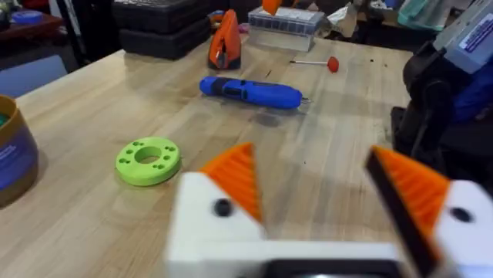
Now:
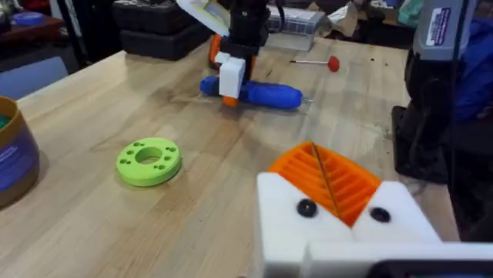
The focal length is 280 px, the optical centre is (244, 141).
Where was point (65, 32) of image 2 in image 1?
[64, 30]
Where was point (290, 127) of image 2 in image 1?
[290, 128]
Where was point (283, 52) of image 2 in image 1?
[282, 53]
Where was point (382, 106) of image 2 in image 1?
[381, 107]
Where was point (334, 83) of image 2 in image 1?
[334, 83]
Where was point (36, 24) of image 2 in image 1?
[35, 22]
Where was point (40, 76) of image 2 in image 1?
[39, 75]
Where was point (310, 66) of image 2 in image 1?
[310, 67]
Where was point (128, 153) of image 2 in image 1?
[127, 152]
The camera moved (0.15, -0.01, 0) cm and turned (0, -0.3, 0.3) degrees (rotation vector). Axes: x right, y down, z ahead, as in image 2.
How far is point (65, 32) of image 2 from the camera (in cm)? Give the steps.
Same point in image 1: (64, 30)
Lens distortion: small
With the camera's turn undone = (64, 30) rotated by (0, 0.3, -0.3) degrees = (65, 31)
Disparity in y = 31 - 32 = -1 px, too small to triangulate
Estimated depth: about 159.0 cm
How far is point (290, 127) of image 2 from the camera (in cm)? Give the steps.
Same point in image 1: (290, 128)
Lens distortion: small
With the camera's turn undone = (290, 128) rotated by (0, 0.3, -0.3) degrees = (291, 128)
Disparity in x = 291 - 290 = 1 px, too small to triangulate
Estimated depth: about 50.3 cm
